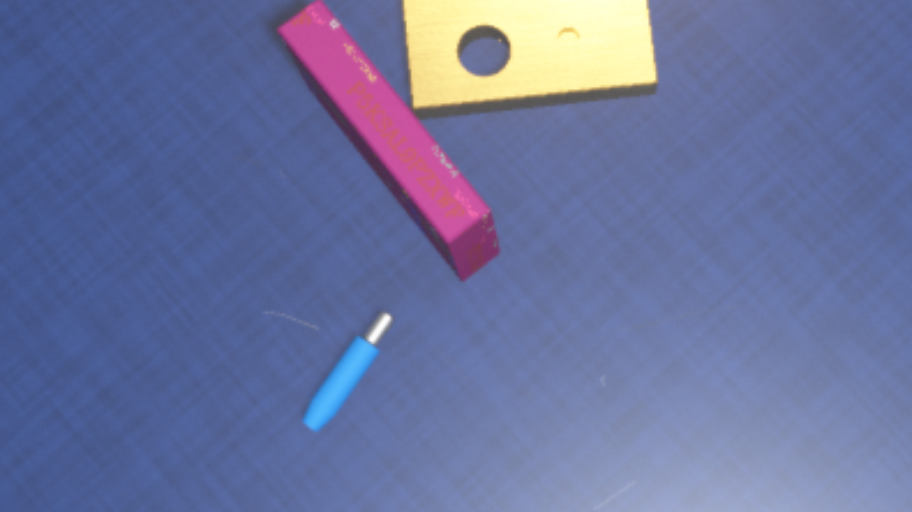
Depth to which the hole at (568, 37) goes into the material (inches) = 0.2
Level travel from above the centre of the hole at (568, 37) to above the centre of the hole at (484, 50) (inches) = 1.0
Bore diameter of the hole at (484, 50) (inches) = 0.7
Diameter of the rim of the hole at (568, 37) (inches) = 0.3
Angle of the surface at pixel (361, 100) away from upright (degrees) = 90
